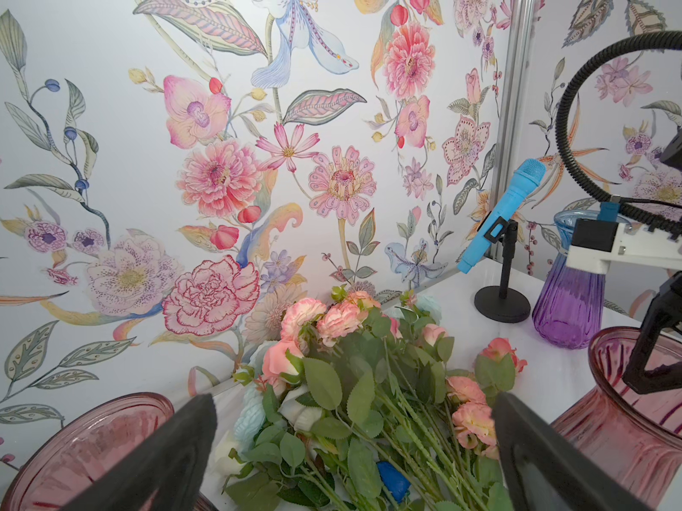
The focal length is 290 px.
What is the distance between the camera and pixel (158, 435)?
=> 0.078m.
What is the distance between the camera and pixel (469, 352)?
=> 0.531m.
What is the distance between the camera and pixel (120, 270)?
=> 0.429m.
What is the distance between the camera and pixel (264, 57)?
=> 0.426m.
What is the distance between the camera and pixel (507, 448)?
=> 0.086m.
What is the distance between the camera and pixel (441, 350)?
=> 0.480m.
